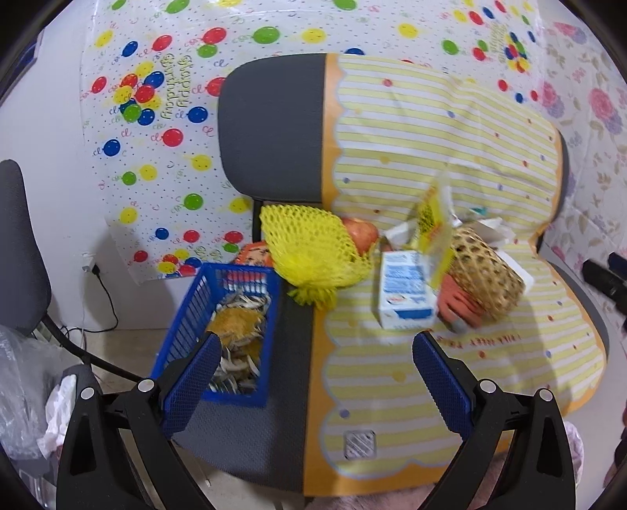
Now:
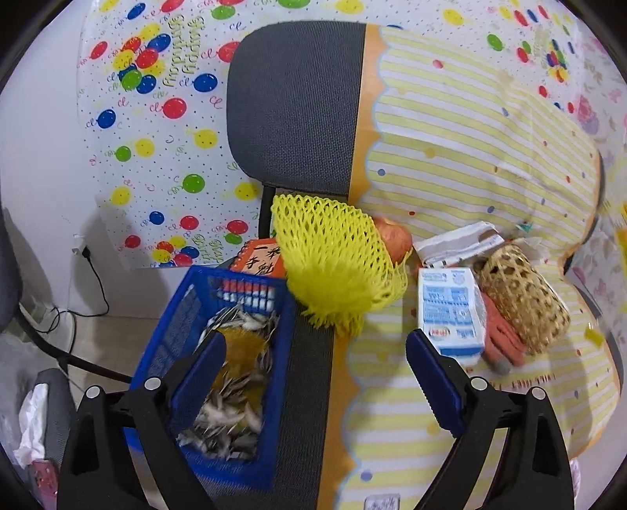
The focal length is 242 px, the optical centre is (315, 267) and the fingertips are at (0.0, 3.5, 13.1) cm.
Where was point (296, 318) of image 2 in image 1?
[283, 299]
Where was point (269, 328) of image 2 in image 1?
[263, 306]
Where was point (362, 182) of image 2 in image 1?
[331, 190]
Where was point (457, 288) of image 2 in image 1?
[414, 266]
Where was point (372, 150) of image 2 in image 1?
[337, 163]
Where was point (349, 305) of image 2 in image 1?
[324, 286]
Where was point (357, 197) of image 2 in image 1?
[330, 203]
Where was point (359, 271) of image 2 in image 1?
[331, 260]
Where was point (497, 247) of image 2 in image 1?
[450, 230]
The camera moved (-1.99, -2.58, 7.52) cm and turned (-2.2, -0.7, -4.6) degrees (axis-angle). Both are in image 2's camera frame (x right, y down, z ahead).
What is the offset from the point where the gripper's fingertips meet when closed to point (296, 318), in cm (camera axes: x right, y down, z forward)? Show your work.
Same point in image 1: (283, 299)
Lens distortion: small
With the camera's turn undone = (283, 299) rotated by (2.2, 0.7, 4.6) degrees = (284, 287)
Parallax in y = 287 - 318 = -31 px
Pixels from centre = 287 - 267 = 20 px
Depth = (focal length * move down - pixels from centre * move ahead) / parallax = (242 * (-2.58) - 20 * 7.52) / (-31) = (-624.36 - 150.4) / (-31) = -774.76 / (-31) = 25.0 cm
Right of the camera ~ -2.1 cm
Down from the camera ~ 5.4 cm
Offset = (right, down, depth) - fingertips = (-2.1, 5.4, 25.0) - (0.0, 3.5, 13.1) = (-2.1, 1.9, 11.9) cm
Would closing now pinch that exact spot? no
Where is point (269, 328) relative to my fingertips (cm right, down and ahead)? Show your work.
Same point in image 1: (263, 306)
Lens distortion: small
With the camera's turn undone = (263, 306) rotated by (2.2, 0.7, 4.6) degrees = (264, 292)
Parallax in y = 292 - 328 = -36 px
Pixels from centre = 292 - 267 = 25 px
Depth = (focal length * move down - pixels from centre * move ahead) / parallax = (242 * (-2.58) - 25 * 7.52) / (-36) = (-624.36 - 188) / (-36) = -812.36 / (-36) = 22.6 cm
Right of the camera ~ -4.5 cm
Down from the camera ~ 6.0 cm
Offset = (right, down, depth) - fingertips = (-4.5, 6.0, 22.6) - (0.0, 3.5, 13.1) = (-4.5, 2.5, 9.5) cm
Would closing now pinch that exact spot? no
